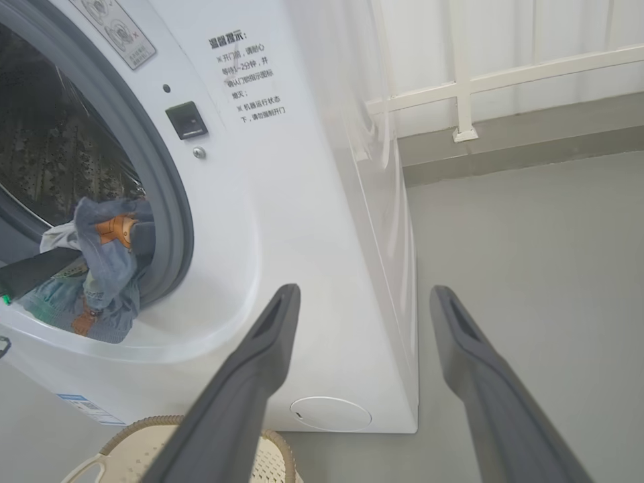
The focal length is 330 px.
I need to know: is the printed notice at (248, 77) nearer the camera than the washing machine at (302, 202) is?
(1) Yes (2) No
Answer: (1) Yes
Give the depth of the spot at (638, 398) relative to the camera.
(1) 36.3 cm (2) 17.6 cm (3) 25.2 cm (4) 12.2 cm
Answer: (1) 36.3 cm
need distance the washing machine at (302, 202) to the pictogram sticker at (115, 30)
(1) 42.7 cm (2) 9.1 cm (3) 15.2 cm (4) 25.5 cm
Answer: (3) 15.2 cm
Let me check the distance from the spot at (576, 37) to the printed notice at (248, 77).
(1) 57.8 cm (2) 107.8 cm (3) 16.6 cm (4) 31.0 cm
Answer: (2) 107.8 cm
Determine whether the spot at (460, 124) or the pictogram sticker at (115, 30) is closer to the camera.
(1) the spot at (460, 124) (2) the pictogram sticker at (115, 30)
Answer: (2) the pictogram sticker at (115, 30)
